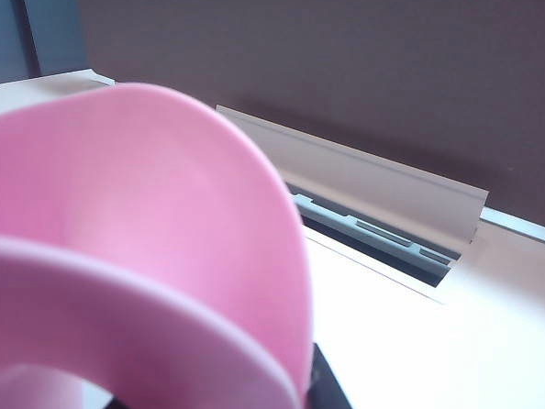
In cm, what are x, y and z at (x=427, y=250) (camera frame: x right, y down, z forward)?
(15.0, 4.5, 40.6)

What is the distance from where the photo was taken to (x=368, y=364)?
0.288 m

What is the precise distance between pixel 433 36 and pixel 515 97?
9.6 cm

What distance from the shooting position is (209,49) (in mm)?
606

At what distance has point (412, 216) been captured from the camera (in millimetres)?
456

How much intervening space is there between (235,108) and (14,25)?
2205 mm

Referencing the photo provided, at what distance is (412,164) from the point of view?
479 millimetres

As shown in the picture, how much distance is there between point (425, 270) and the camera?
0.380 metres

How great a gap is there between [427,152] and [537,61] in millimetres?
135

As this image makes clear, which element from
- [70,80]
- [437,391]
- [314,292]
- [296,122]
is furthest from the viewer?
[70,80]

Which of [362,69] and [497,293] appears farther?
[362,69]

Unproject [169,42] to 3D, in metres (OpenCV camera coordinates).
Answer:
(-0.162, -0.255, 0.657)

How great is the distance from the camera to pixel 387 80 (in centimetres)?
45.3

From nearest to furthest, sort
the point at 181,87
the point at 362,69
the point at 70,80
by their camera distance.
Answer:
1. the point at 362,69
2. the point at 181,87
3. the point at 70,80

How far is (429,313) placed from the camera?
33.3cm

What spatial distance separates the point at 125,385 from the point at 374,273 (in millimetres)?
321

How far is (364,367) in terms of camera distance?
0.938ft

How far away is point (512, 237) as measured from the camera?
0.433 metres

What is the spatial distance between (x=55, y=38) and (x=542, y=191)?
2527 mm

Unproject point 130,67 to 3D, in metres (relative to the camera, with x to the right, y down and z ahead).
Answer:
(-0.255, -0.247, 0.755)

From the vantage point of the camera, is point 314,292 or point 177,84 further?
point 177,84

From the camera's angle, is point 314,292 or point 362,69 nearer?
point 314,292

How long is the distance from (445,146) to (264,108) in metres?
0.254
